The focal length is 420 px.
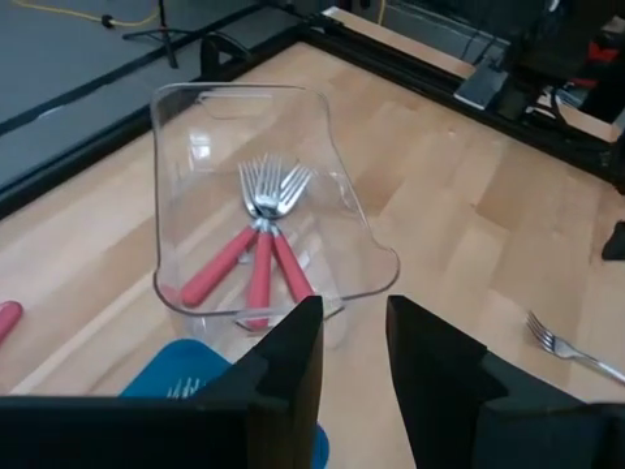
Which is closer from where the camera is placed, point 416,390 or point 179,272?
point 416,390

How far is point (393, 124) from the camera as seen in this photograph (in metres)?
0.61

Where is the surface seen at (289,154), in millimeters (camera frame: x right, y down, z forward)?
(-28, -98, 521)

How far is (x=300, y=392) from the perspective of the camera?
0.202ft

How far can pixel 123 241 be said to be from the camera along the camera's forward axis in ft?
1.32

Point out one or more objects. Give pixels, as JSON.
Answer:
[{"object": "clear container", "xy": [182, 116]}]

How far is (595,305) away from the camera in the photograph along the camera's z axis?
0.45 m

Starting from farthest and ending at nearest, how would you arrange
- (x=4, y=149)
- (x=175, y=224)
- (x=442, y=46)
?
1. (x=442, y=46)
2. (x=4, y=149)
3. (x=175, y=224)

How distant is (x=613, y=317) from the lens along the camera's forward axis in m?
0.44

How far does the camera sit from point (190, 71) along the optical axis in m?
2.18

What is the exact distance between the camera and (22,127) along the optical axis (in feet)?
5.62

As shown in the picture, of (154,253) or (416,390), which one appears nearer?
(416,390)

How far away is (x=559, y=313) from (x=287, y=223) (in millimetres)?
299

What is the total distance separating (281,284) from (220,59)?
0.41 meters

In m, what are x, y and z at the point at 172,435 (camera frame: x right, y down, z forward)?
(-0.012, 0.017, 0.035)

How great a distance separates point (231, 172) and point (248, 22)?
95.47 inches

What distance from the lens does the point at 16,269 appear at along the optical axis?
14.41 inches

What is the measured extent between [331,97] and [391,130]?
0.349 ft
